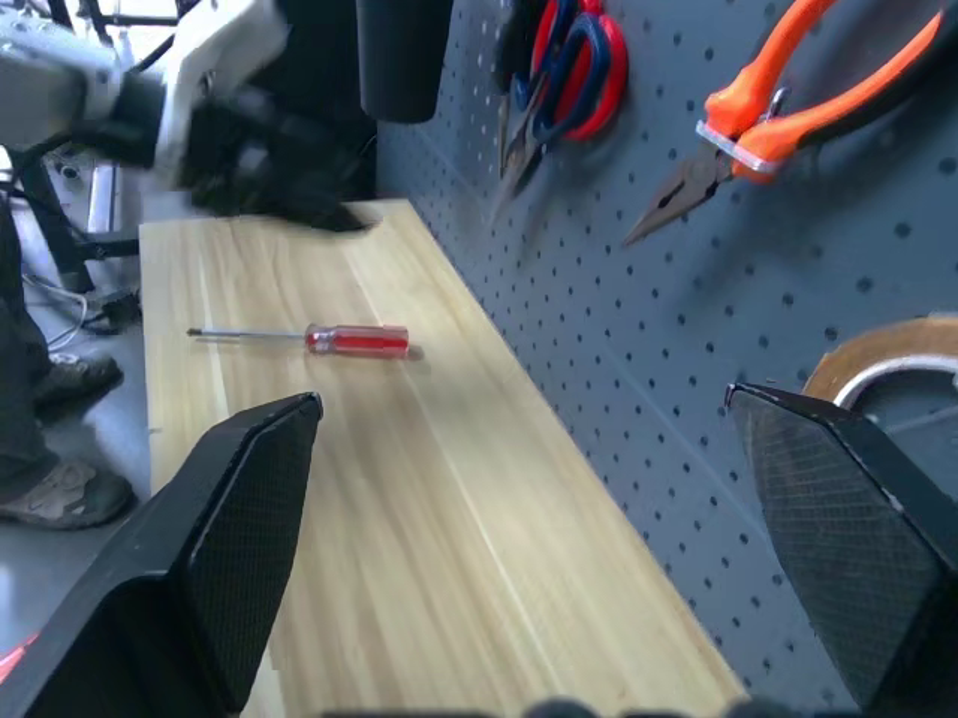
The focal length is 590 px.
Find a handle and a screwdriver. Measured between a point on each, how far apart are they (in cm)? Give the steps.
Handle: pixel (550, 127), depth ~ 35.4 cm
Screwdriver: pixel (386, 343), depth ~ 47.9 cm
Gap in the image plane ~ 17.1 cm
Depth gap = 47.9 - 35.4 = 12.5 cm
Total distance = sqrt(gap in the image plane**2 + depth gap**2) = sqrt(17.1**2 + 12.5**2) = 21.2 cm
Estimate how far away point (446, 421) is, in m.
0.442
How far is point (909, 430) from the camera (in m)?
0.216
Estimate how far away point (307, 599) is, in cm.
33.2
